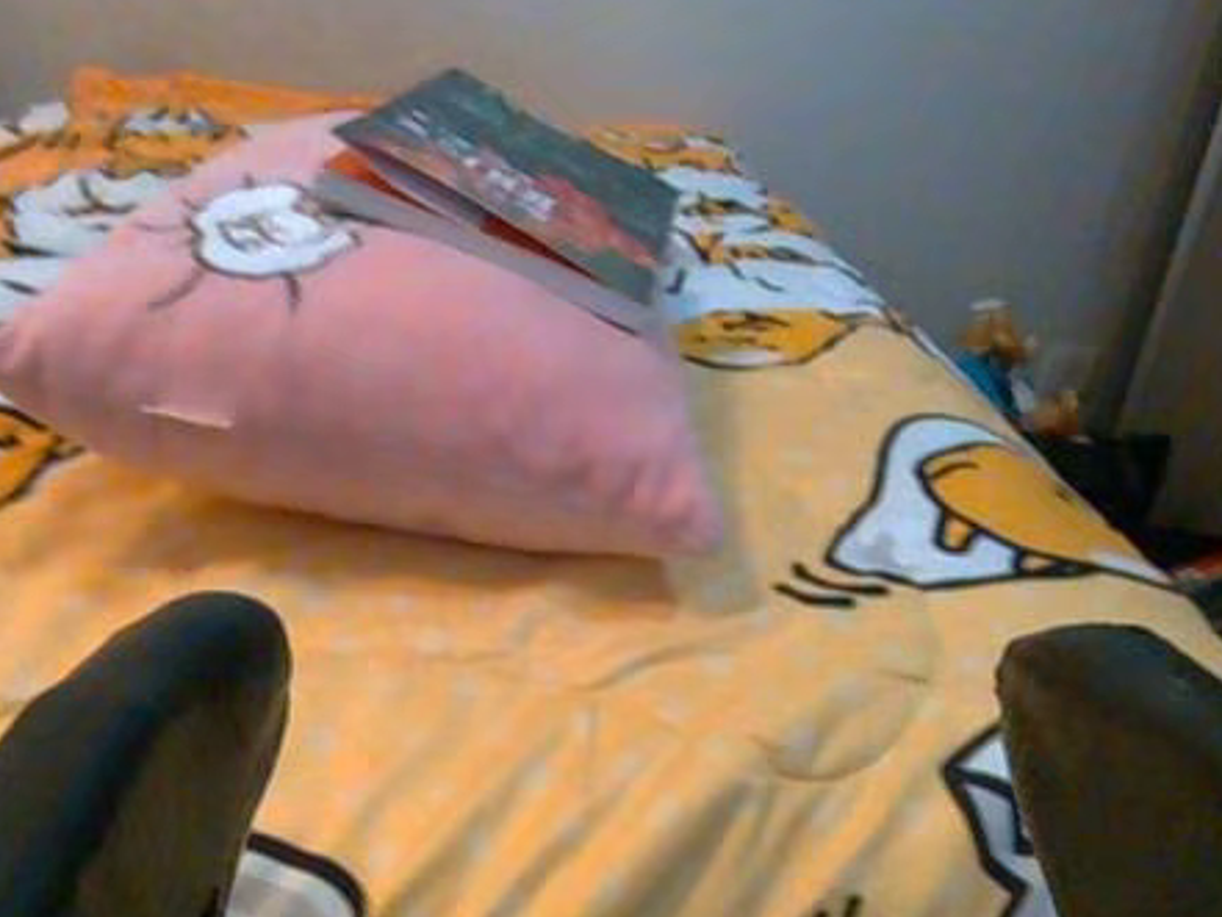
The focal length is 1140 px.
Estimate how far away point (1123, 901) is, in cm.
8.4
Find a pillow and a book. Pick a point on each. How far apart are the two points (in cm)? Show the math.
Pillow: pixel (259, 347), depth ≈ 38.4 cm
Book: pixel (450, 164), depth ≈ 47.4 cm
Difference across the image ≈ 11.1 cm
Depth difference = 47.4 - 38.4 = 9.0 cm
Total distance = sqrt(difference across the image^2 + depth difference^2) = sqrt(11.1^2 + 9.0^2) = 14.3 cm
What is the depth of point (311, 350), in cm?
38.6
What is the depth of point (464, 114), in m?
0.54
